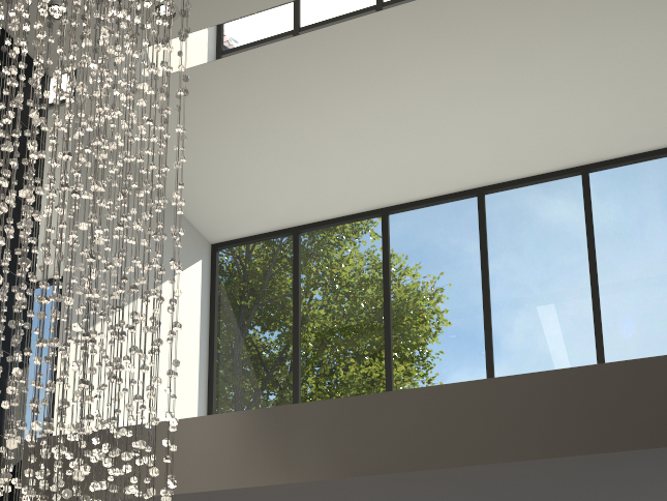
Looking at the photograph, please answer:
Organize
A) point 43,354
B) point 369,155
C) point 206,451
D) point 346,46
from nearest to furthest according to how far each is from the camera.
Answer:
point 206,451 → point 43,354 → point 346,46 → point 369,155

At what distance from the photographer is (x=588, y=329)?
7.45 metres

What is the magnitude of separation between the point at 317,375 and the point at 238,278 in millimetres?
1371

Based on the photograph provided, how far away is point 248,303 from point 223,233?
0.74 metres

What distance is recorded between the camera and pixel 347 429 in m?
5.23

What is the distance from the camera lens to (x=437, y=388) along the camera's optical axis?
16.9 feet

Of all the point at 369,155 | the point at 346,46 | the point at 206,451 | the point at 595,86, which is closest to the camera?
the point at 206,451

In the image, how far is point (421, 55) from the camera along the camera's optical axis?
690 cm

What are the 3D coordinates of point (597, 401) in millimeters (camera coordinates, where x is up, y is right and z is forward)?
(-795, 1412, 4830)

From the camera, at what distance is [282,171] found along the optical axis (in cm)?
806

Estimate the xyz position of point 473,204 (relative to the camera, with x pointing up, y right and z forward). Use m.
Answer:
(0.37, 1.22, 8.33)

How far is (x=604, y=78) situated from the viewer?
7175 millimetres

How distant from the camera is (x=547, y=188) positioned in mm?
8154

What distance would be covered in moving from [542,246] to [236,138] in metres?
2.70

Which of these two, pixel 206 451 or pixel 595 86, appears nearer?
pixel 206 451

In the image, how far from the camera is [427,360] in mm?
7793

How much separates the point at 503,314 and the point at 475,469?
296 cm

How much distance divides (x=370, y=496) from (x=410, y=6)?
126 inches

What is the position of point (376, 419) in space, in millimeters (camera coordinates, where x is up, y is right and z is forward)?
(-967, 262, 5193)

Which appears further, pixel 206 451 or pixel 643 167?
pixel 643 167

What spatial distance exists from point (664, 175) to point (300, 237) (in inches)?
125

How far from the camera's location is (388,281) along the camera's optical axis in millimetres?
8247
